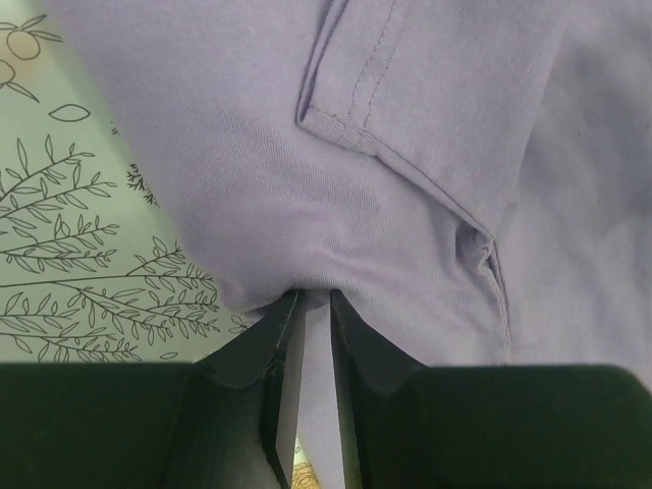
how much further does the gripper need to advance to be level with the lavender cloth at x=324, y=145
1.1 inches
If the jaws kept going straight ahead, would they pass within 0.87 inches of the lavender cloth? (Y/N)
N
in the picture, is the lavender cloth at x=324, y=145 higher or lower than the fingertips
higher
